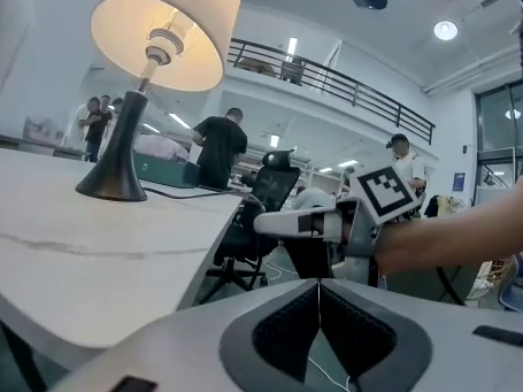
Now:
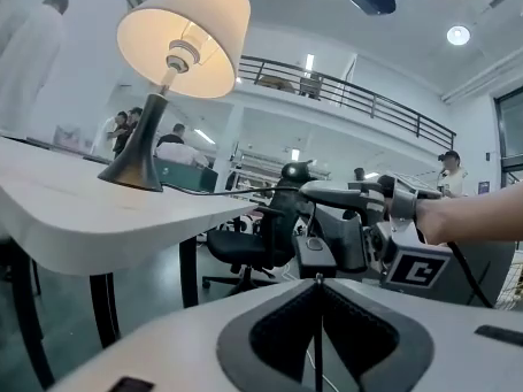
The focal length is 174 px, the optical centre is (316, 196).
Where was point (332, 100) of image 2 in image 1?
[314, 86]
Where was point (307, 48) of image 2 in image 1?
[291, 32]
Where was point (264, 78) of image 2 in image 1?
[245, 61]
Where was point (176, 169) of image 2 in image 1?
[156, 164]
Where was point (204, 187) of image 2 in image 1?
[186, 182]
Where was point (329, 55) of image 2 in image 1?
[313, 40]
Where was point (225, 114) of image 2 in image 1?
[203, 98]
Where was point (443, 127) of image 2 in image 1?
[422, 118]
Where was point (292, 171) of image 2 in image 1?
[272, 159]
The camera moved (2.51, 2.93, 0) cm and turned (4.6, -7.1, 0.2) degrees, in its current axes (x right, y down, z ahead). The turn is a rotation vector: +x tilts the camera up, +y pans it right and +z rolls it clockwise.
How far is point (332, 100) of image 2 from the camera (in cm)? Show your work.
Same point in image 1: (314, 86)
Lens distortion: too large to triangulate
Depth by eye: about 346.4 cm
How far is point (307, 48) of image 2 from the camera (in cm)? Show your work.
Same point in image 1: (291, 32)
Lens distortion: too large to triangulate
Depth by eye: about 436.0 cm
